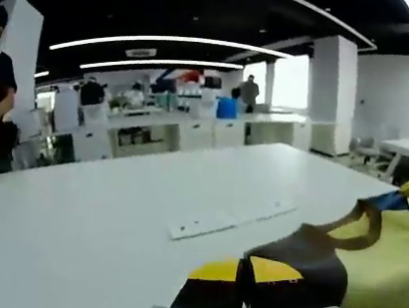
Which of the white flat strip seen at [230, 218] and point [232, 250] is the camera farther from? the white flat strip seen at [230, 218]
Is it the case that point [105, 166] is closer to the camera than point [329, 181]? no
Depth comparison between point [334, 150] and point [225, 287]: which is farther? point [334, 150]
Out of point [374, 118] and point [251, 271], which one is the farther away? point [374, 118]
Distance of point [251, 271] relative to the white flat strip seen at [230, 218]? 0.333 m
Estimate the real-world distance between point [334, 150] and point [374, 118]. 1.502 m
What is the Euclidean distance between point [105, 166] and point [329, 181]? 0.816 m
